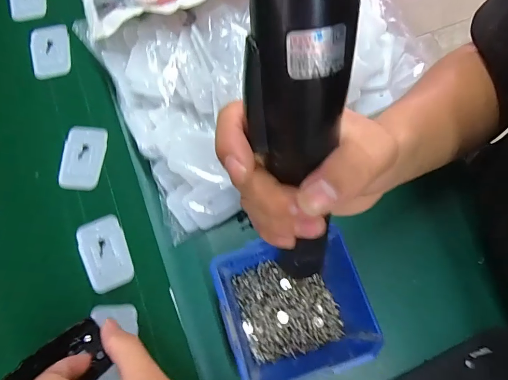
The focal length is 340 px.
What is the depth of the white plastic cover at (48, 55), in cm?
41.6
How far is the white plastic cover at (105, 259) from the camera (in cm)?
34.9
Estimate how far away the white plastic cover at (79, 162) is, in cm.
38.0
